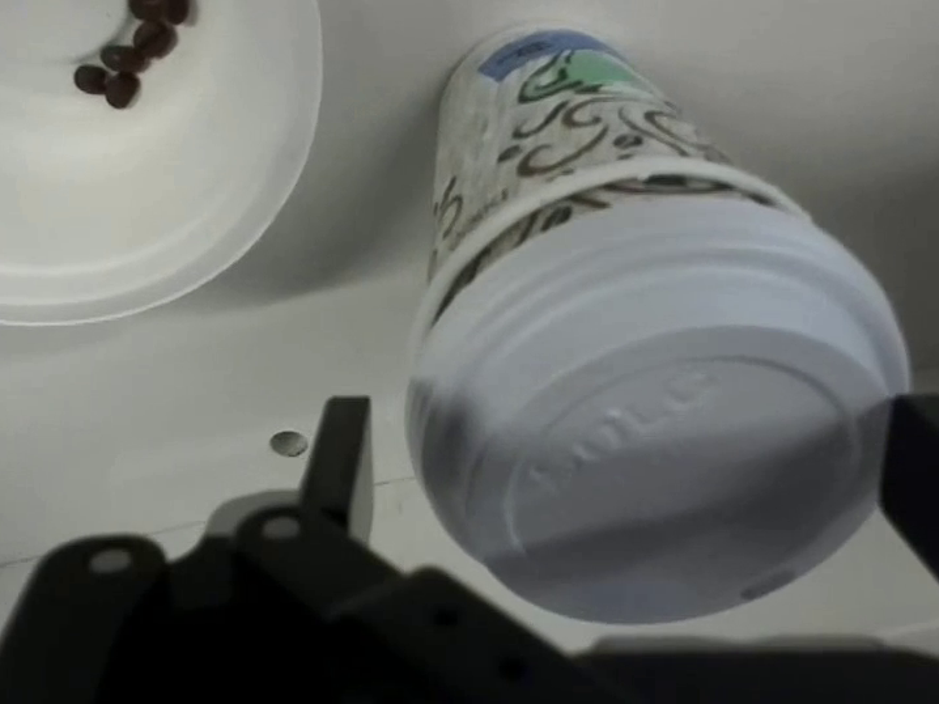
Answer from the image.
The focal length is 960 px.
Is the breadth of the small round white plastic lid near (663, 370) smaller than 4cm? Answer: No.
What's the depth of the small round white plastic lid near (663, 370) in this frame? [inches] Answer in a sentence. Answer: The camera sees the small round white plastic lid near (663, 370) at a depth of 5.7in.
